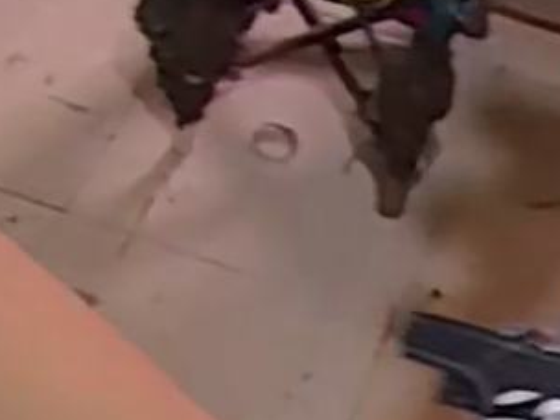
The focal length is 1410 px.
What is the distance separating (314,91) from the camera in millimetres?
1736

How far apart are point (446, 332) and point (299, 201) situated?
1.04m

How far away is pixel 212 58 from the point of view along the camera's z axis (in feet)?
5.16

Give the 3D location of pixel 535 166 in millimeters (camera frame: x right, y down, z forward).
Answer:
(314, -53, 1718)

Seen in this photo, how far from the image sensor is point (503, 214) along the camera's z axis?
1687 mm

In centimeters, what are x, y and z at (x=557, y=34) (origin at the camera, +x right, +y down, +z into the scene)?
(36.9, -23.5, 185.0)

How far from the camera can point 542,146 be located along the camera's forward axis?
1.75 meters

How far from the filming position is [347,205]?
170.5 cm

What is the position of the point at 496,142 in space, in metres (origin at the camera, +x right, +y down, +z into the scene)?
(0.269, -0.084, 1.738)

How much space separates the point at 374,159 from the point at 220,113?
20.6 centimetres

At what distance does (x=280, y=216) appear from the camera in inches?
67.87

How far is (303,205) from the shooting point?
5.657 feet

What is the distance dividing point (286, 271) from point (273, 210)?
81 millimetres

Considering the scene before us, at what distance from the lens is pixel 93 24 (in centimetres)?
190.7

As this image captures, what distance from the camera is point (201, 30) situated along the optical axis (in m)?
1.55
